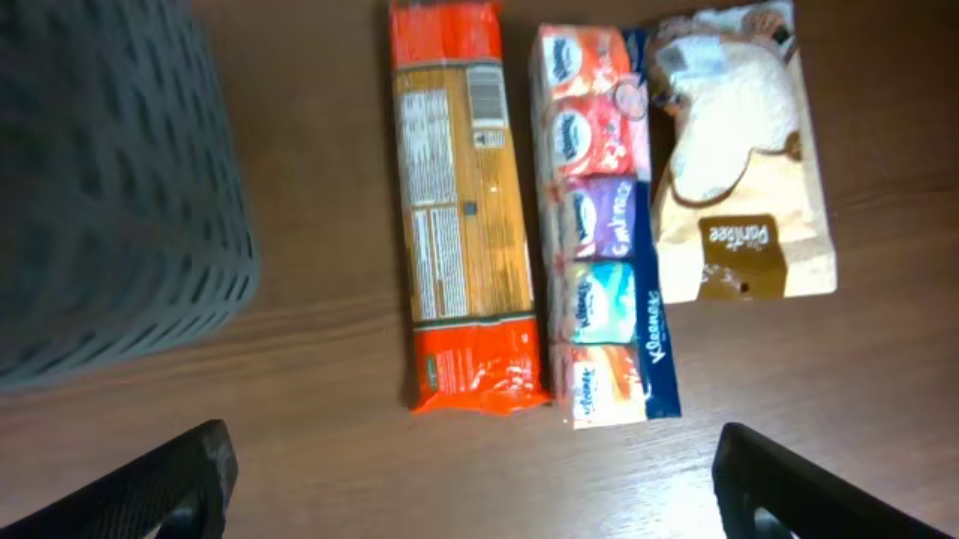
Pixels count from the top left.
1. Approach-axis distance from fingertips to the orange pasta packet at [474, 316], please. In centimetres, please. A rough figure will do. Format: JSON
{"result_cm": 21}
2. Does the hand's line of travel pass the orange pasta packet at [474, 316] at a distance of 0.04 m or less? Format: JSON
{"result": false}
